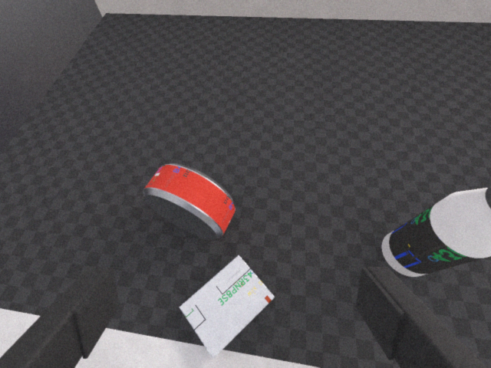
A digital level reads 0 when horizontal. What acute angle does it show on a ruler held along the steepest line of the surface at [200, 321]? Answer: 0°
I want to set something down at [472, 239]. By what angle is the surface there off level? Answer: 69°
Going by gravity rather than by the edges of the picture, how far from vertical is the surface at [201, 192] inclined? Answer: 62°
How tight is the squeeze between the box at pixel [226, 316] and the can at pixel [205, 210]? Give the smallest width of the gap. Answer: 0.024 metres
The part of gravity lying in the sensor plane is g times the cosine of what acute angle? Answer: 60°
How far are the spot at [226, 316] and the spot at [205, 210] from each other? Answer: 0.093 metres
